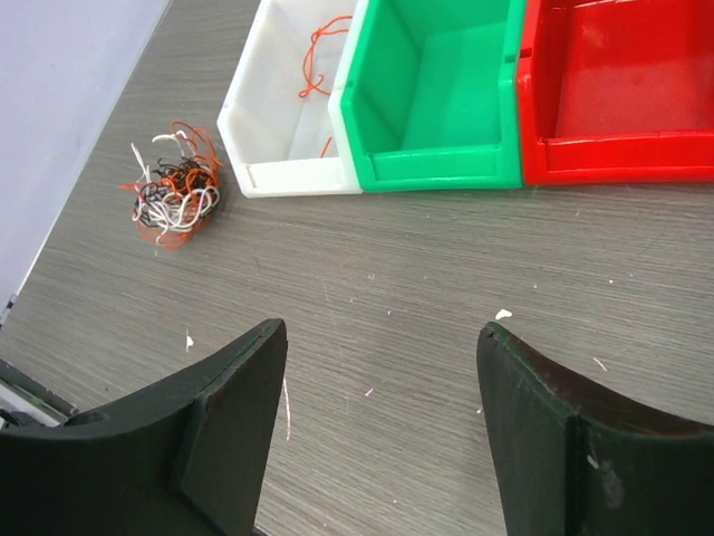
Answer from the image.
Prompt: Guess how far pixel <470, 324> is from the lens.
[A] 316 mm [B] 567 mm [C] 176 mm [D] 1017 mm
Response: [A] 316 mm

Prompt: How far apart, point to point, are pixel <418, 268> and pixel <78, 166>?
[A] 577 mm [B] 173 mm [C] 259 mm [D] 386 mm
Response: [A] 577 mm

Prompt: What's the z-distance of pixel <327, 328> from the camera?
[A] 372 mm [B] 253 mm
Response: [A] 372 mm

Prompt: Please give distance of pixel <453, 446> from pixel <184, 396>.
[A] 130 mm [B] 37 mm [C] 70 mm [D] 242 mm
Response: [D] 242 mm

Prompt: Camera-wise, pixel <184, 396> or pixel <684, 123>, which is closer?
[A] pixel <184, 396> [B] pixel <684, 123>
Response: [A] pixel <184, 396>

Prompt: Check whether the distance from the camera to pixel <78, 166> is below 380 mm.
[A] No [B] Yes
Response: [A] No

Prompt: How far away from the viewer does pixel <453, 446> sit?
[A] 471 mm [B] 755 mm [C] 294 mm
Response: [C] 294 mm

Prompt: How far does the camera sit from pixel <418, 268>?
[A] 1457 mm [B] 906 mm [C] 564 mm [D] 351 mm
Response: [D] 351 mm

